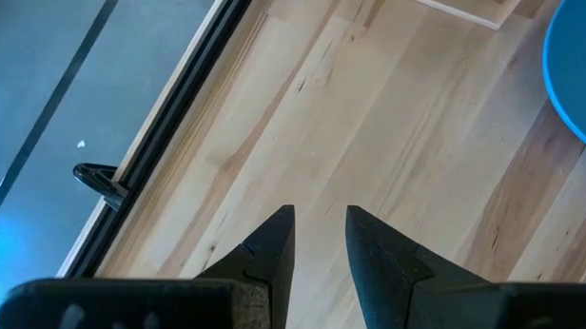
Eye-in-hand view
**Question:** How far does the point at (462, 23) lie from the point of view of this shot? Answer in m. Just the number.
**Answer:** 0.300

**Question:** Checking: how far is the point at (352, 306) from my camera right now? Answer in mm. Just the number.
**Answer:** 291

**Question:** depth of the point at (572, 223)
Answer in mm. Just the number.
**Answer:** 257

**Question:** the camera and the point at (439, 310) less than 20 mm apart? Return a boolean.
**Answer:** false

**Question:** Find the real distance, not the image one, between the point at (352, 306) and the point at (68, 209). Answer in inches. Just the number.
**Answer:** 64.3

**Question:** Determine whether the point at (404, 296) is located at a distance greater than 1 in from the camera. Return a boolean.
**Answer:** true

